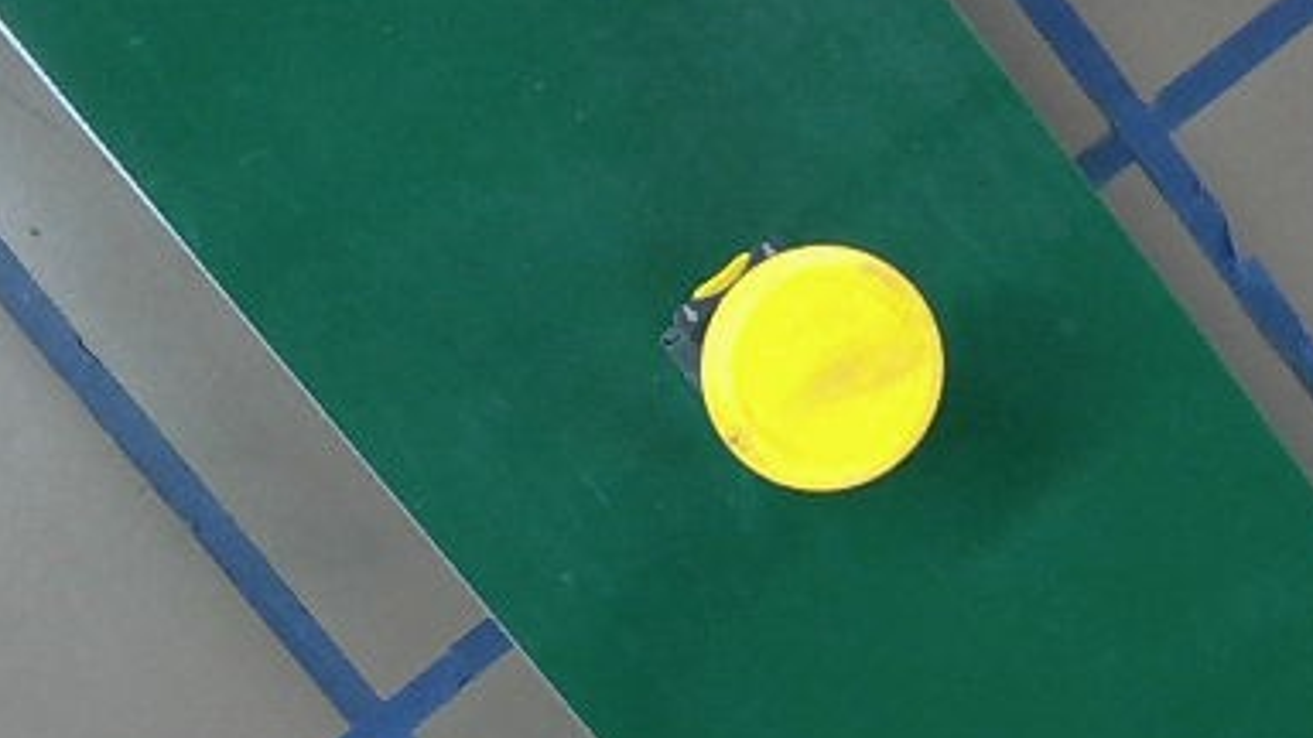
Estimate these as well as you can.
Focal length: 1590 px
How wide does the hand have to open to take the yellow cap? Measure in meters. Use a full sentence. The yellow cap has a width of 0.042 metres.
